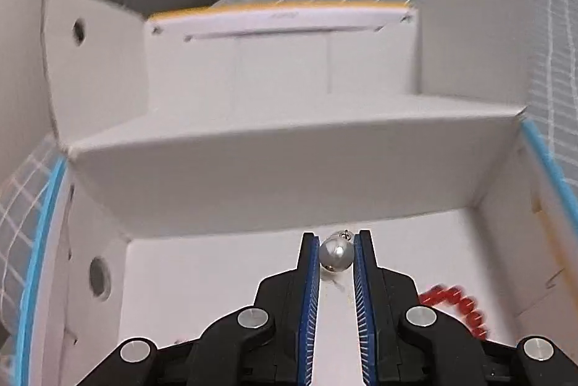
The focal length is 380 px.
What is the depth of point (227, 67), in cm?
43.5
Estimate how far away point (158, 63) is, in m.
0.419
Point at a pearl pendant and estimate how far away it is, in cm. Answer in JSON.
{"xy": [338, 248], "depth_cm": 12.2}
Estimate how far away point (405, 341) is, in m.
0.072
